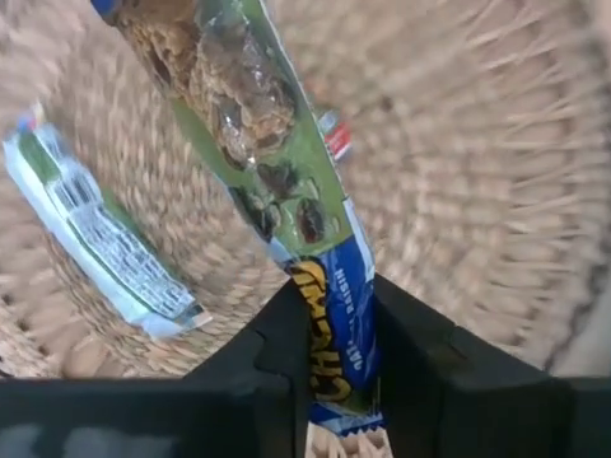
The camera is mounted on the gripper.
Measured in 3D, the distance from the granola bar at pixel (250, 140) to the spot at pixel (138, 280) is 0.13 m.
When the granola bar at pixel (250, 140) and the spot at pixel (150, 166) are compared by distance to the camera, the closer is the granola bar at pixel (250, 140).
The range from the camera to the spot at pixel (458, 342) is 0.07 m.
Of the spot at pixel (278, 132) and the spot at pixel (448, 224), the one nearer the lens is the spot at pixel (278, 132).
